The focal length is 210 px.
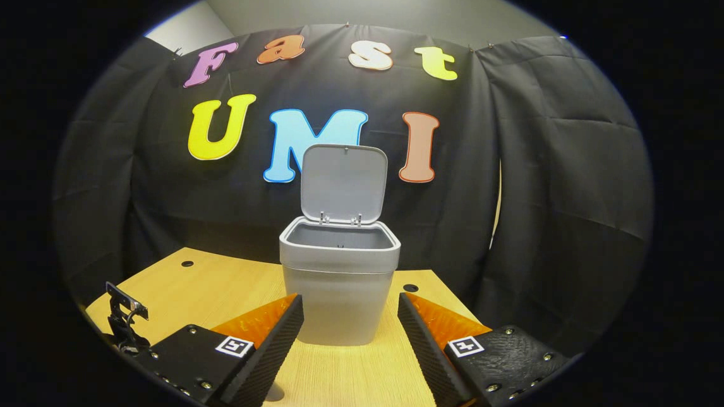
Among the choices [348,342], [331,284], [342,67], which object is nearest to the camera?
[331,284]

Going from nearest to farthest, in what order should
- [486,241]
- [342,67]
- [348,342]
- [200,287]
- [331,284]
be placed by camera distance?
[331,284], [348,342], [200,287], [342,67], [486,241]

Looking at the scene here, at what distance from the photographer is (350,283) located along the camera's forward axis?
276mm

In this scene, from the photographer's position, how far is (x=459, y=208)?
30.43 inches

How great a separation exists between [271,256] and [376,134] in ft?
2.14

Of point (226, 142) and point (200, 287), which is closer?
point (200, 287)

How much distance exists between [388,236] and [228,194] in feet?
2.01

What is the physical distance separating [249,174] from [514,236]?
1.02m

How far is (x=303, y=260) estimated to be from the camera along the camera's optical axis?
0.846 feet

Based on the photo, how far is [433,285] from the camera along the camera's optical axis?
67.6 centimetres

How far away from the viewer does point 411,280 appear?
0.72 m

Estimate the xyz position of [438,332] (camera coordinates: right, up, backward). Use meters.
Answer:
(0.043, -0.078, -0.082)

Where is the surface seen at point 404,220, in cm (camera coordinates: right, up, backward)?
(16.3, -7.5, -76.2)

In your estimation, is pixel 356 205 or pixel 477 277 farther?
pixel 477 277

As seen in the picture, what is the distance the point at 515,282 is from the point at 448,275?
1.092 ft

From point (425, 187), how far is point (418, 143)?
194mm

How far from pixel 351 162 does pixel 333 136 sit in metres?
0.27

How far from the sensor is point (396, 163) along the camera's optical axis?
703mm

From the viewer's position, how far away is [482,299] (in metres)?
0.69

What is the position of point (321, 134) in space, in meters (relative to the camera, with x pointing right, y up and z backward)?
(-0.132, 0.263, -0.630)

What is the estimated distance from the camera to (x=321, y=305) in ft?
0.93

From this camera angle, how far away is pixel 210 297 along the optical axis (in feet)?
1.20

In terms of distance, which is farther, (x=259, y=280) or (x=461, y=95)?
(x=461, y=95)
